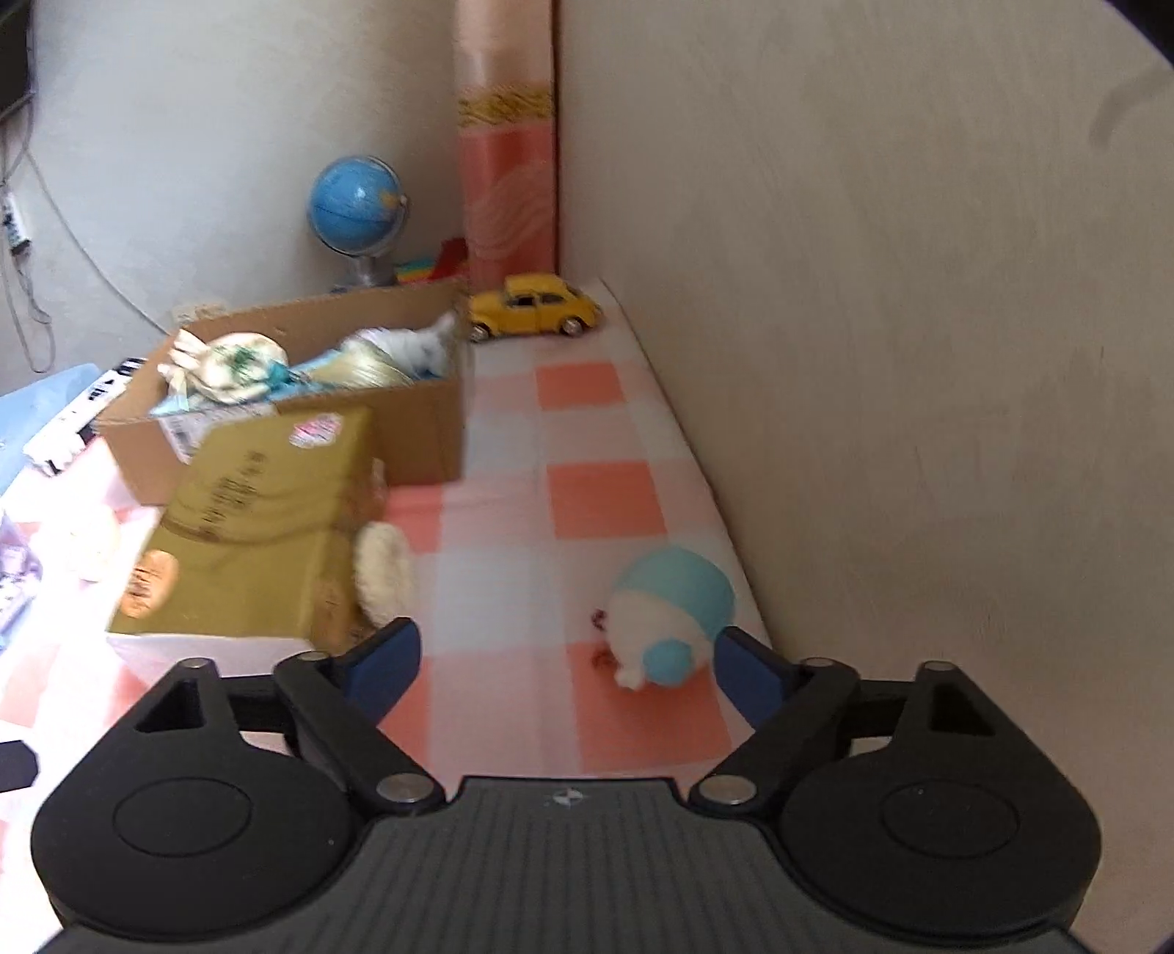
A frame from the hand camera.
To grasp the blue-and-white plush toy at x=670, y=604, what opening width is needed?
46 mm
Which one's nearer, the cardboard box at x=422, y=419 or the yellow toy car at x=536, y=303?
the cardboard box
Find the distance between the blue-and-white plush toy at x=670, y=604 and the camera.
181 mm
